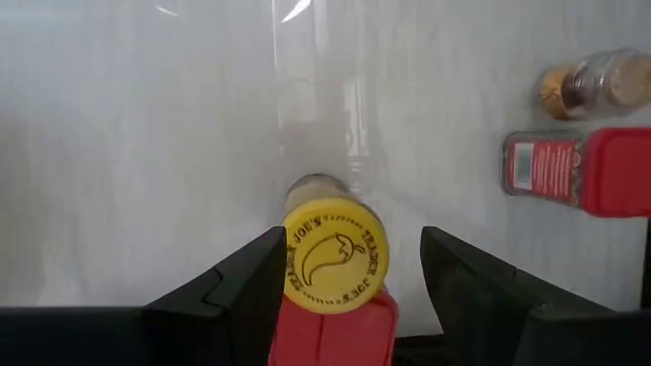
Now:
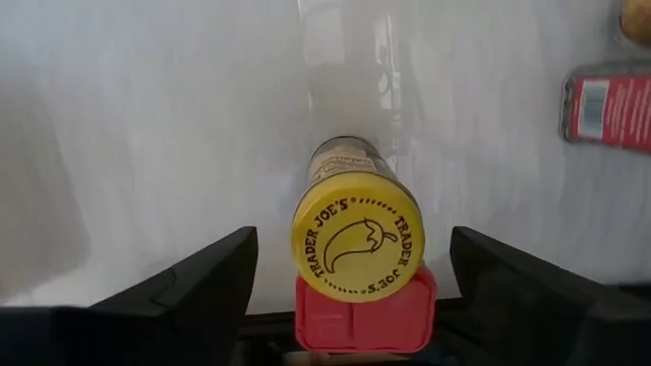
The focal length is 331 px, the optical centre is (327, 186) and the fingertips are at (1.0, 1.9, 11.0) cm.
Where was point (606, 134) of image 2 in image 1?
[534, 187]
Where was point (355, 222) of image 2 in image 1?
[328, 236]
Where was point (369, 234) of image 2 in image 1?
[341, 247]
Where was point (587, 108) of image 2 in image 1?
[519, 165]
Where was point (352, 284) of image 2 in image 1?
[328, 295]
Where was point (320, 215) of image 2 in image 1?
[298, 232]
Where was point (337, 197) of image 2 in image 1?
[312, 215]
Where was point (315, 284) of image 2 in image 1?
[295, 297]
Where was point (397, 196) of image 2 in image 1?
[363, 214]
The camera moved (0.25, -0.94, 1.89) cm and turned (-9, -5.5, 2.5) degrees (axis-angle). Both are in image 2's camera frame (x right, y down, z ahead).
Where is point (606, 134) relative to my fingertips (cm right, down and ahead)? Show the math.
Same point in image 1: (534, 187)
Lens distortion: small
With the camera's turn undone = (534, 187) rotated by (9, 5.5, -2.5) degrees = (583, 122)
Parallax in x = 583 - 606 = -23 px
Pixels from centre = 583 - 327 = 256 px
Depth = (focal length * move right - pixels from centre * move ahead) / parallax = (331 * 0.25 - 256 * 1.89) / (-23) = (82.75 - 483.84) / (-23) = -401.09 / (-23) = 17.4 cm
Right of the camera ~ 14.9 cm
Down from the camera ~ -2.8 cm
From the fingertips = (right, down, depth) - fingertips = (14.9, -2.8, 17.4) - (1.0, 1.9, 11.0) = (13.9, -4.7, 6.4) cm
Would closing now pinch that exact spot? no
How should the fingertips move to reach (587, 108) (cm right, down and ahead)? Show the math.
Same point in image 1: (519, 165)
Lens distortion: small, but the parallax is too slight for a reliable depth
Depth ~ 17.9 cm
Right of the camera ~ 14.3 cm
Down from the camera ~ -4.3 cm
From the fingertips = (right, down, depth) - fingertips = (14.3, -4.3, 17.9) - (1.0, 1.9, 11.0) = (13.3, -6.2, 6.9) cm
Would closing now pinch that exact spot? no
